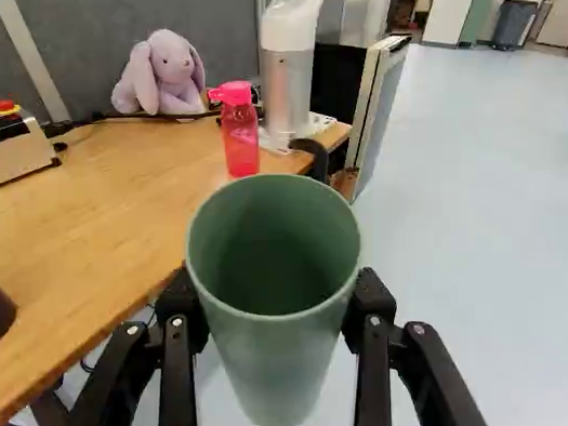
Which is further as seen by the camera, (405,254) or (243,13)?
(405,254)

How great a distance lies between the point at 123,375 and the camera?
3.96 inches

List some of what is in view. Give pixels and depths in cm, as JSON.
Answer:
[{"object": "pink bottle", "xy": [238, 134], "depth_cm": 46.0}, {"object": "green cup", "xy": [274, 298], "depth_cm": 19.4}, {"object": "red button", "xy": [5, 106], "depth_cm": 48.2}, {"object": "lilac plush rabbit", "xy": [162, 72], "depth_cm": 62.2}]

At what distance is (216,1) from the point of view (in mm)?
904

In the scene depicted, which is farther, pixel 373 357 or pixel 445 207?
pixel 445 207

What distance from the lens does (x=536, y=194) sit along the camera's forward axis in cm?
164.4

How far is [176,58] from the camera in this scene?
0.62 meters

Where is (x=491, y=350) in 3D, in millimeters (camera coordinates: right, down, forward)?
(722, 480, 912)

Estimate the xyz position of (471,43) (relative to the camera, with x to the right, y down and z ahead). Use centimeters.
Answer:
(416.0, -376.9, 575.6)

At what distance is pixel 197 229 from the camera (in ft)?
0.38

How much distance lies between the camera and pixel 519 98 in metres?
3.08

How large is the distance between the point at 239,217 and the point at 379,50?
1167mm

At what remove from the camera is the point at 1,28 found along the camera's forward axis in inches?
20.08

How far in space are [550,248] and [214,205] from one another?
5.902ft

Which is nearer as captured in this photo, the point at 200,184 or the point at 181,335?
the point at 181,335

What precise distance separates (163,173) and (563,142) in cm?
320.0

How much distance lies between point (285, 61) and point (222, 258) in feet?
1.69

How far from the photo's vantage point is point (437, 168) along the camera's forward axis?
6.062 feet
